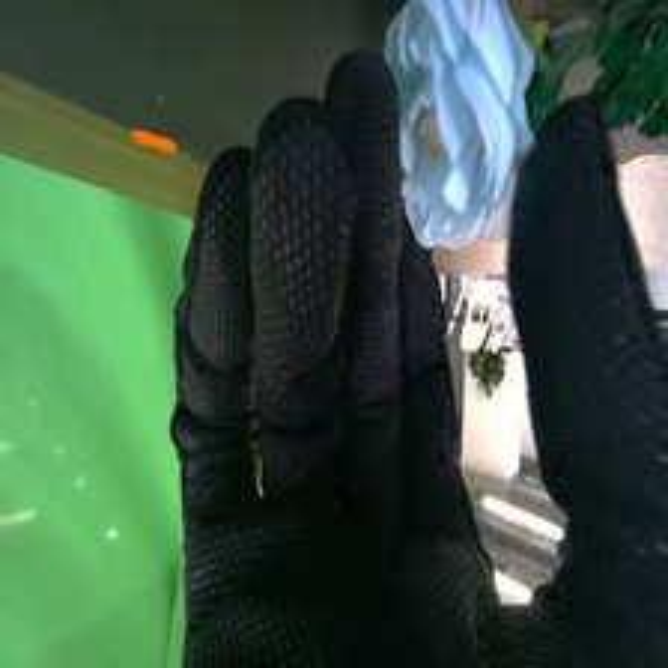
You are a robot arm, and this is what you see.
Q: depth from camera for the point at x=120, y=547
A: Around 39.8 inches
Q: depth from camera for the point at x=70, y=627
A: Around 36.5 inches
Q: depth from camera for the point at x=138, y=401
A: Around 40.5 inches
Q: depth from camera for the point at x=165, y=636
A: Around 43.8 inches
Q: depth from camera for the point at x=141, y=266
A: Around 40.0 inches
